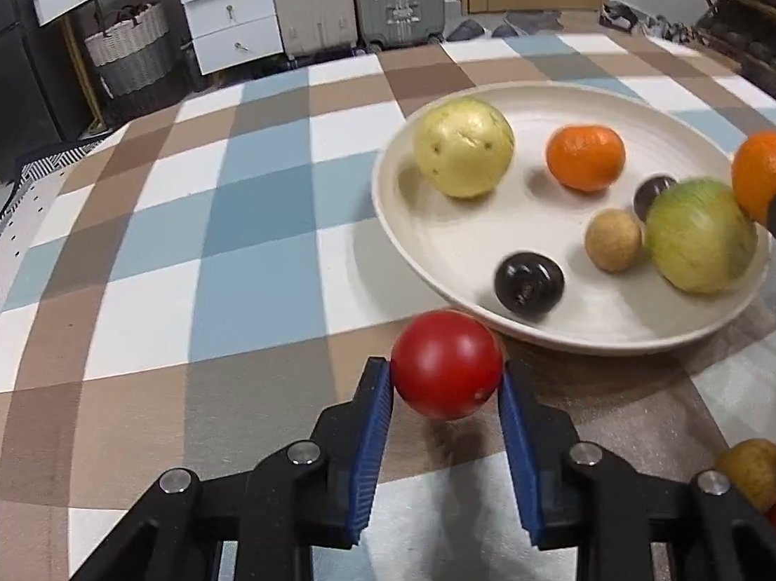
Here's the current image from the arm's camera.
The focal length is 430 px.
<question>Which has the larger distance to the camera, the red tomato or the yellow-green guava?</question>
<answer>The yellow-green guava</answer>
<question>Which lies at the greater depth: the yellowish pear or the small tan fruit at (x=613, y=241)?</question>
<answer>The small tan fruit</answer>
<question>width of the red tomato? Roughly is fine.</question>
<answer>Around 3 centimeters</answer>
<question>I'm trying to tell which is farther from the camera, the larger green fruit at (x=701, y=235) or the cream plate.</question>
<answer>The cream plate</answer>
